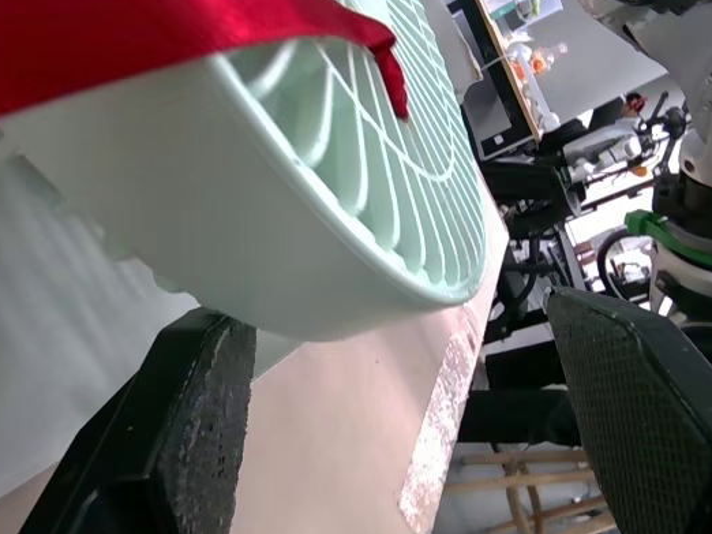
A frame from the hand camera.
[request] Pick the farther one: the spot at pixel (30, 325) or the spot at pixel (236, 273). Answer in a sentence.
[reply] Of the spot at pixel (30, 325) and the spot at pixel (236, 273), the one with the larger depth is the spot at pixel (30, 325).
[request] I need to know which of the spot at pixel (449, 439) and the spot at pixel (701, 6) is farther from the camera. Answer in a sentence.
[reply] Of the spot at pixel (449, 439) and the spot at pixel (701, 6), the more remote from the camera is the spot at pixel (449, 439).
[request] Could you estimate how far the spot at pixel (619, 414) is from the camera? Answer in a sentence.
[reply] The distance between the lens and the spot at pixel (619, 414) is 7.2 cm.
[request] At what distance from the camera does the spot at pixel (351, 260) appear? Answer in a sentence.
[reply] Relative to the camera, the spot at pixel (351, 260) sits at a depth of 6.5 cm.
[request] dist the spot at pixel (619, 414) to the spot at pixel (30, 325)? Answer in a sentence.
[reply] Between the spot at pixel (619, 414) and the spot at pixel (30, 325), the distance is 10.8 cm.
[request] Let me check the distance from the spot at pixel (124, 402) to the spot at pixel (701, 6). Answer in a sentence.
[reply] The spot at pixel (701, 6) lies at a distance from the spot at pixel (124, 402) of about 20.3 cm.
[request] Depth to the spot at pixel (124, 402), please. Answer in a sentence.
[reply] In this image, the depth of the spot at pixel (124, 402) is roughly 6.5 cm.
